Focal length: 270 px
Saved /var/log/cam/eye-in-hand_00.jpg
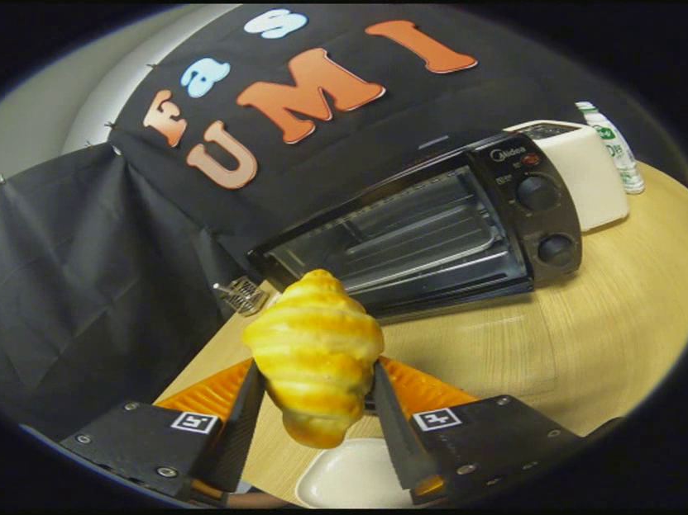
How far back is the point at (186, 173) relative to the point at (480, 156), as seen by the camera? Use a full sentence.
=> The distance from the camera to the point at (186, 173) exceeds that to the point at (480, 156) by 923 mm.
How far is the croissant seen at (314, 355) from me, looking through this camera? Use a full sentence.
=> The distance between the lens and the croissant seen at (314, 355) is 115 mm.
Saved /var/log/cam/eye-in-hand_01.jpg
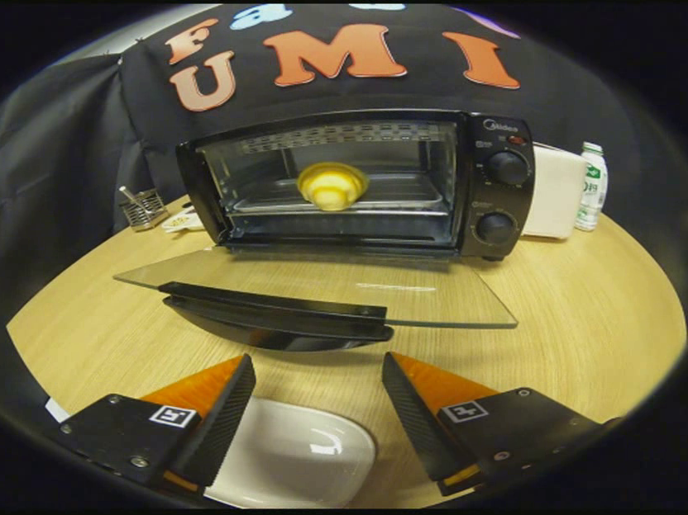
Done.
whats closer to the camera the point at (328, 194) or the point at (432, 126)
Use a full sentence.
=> Between the point at (328, 194) and the point at (432, 126), the one more in the foreground is the point at (432, 126).
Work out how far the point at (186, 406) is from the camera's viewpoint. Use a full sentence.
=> The photo places the point at (186, 406) at a depth of 78 mm.
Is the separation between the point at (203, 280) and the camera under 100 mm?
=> no
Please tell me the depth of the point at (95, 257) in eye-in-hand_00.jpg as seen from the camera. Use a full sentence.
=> The camera sees the point at (95, 257) in eye-in-hand_00.jpg at a depth of 784 mm.
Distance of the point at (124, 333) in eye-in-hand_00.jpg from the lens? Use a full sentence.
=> The z-distance from the camera to the point at (124, 333) in eye-in-hand_00.jpg is 824 mm.
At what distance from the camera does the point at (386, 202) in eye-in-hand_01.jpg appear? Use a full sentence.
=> Looking through the camera, the point at (386, 202) in eye-in-hand_01.jpg is about 267 mm away.
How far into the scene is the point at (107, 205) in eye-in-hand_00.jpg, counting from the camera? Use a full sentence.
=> The point at (107, 205) in eye-in-hand_00.jpg appears at a camera distance of 870 mm.
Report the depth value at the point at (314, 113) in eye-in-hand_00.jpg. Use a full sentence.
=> The distance from the camera to the point at (314, 113) in eye-in-hand_00.jpg is 777 mm.
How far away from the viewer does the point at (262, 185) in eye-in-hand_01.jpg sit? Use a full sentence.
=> The photo places the point at (262, 185) in eye-in-hand_01.jpg at a depth of 369 mm.
